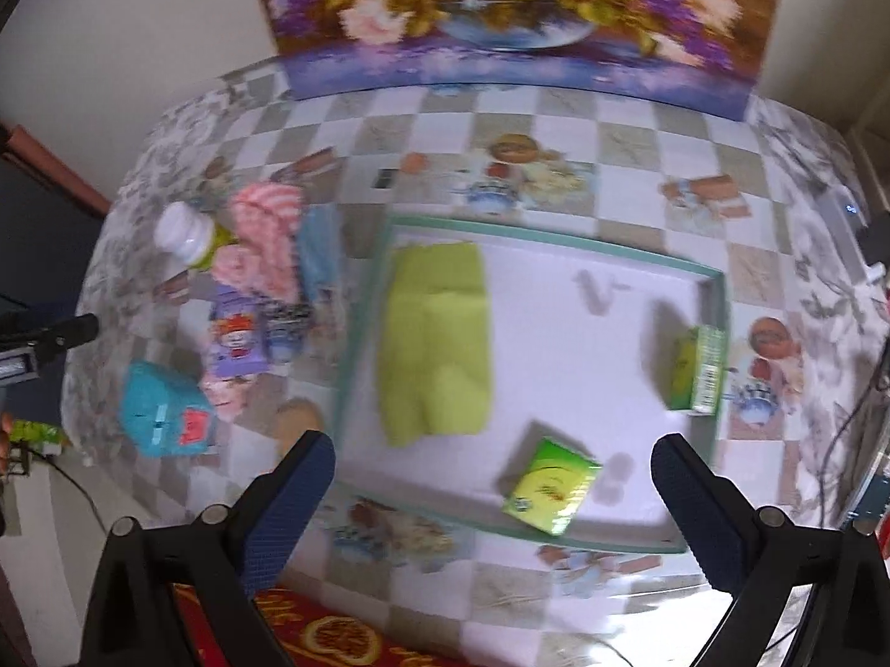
depth of the folded lime-green cloth @ (436, 344)	291 millimeters
the folded lime-green cloth @ (436, 344) width (real)	93 millimeters
